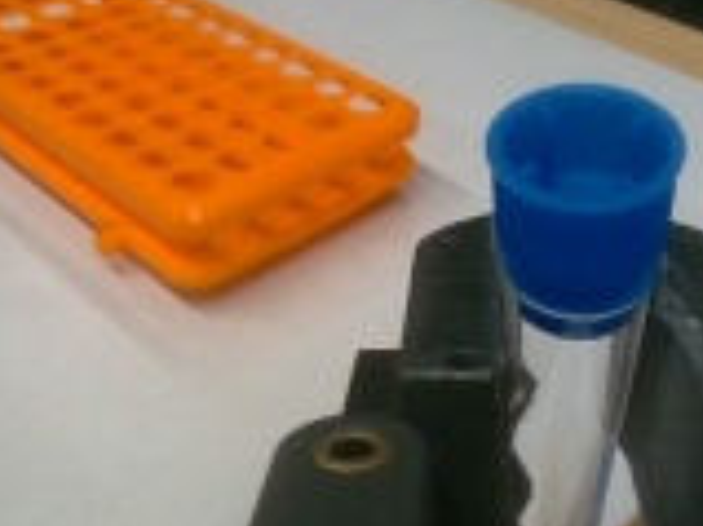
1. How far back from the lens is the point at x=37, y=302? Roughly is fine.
approx. 39 cm
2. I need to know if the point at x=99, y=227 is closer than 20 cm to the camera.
nope
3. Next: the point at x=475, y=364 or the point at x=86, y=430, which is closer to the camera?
the point at x=475, y=364
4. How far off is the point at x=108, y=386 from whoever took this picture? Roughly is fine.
approx. 35 cm
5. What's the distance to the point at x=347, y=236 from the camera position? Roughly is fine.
approx. 42 cm
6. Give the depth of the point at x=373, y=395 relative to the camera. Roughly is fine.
approx. 9 cm
